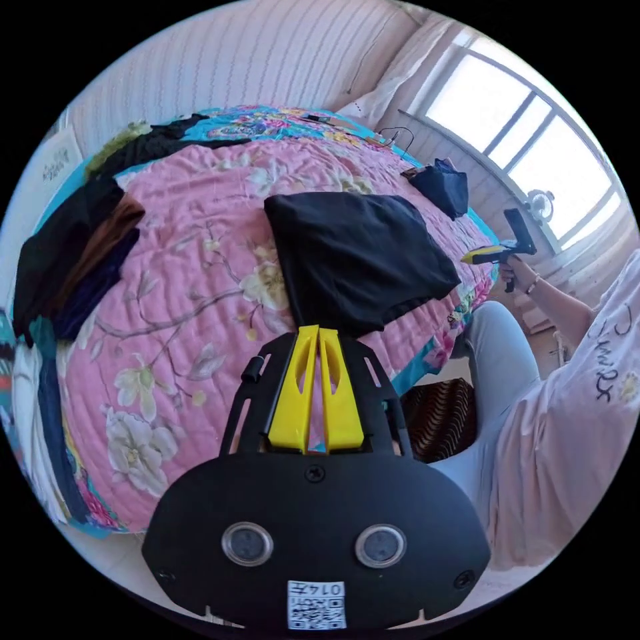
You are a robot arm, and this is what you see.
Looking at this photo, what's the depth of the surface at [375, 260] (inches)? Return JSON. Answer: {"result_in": 11.0}
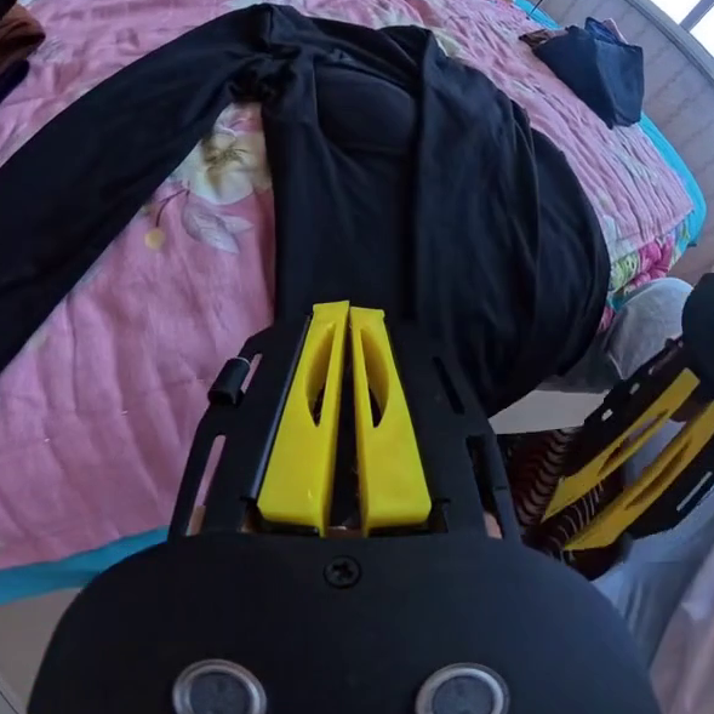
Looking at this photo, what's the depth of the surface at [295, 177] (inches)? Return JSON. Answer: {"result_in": 7.9}
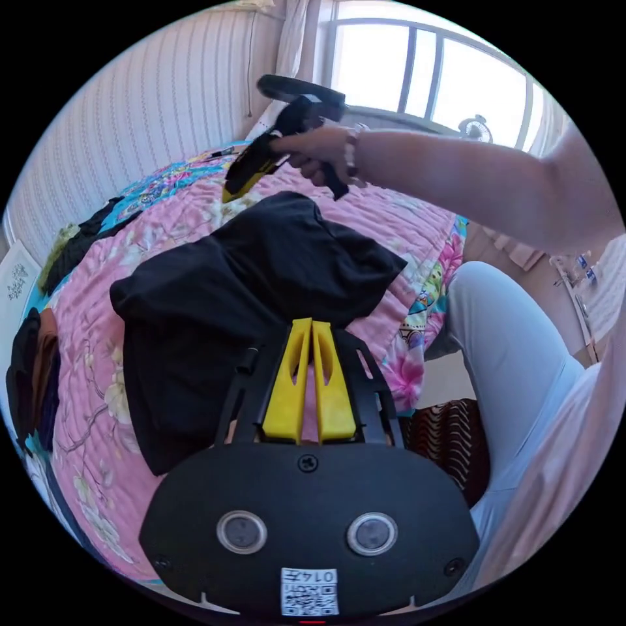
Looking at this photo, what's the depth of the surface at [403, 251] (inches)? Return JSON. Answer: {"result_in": 10.9}
